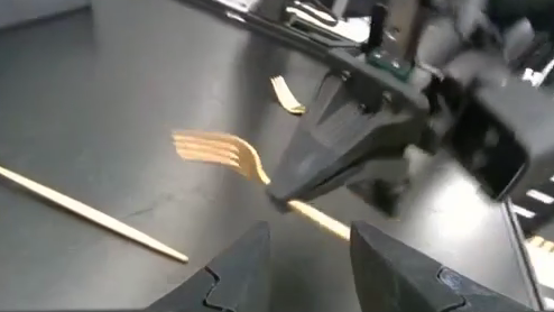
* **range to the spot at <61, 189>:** 10.4 inches.
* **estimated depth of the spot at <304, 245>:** 11.6 inches.
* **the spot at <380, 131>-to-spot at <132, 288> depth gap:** 2.2 inches.
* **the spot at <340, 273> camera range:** 11.2 inches.
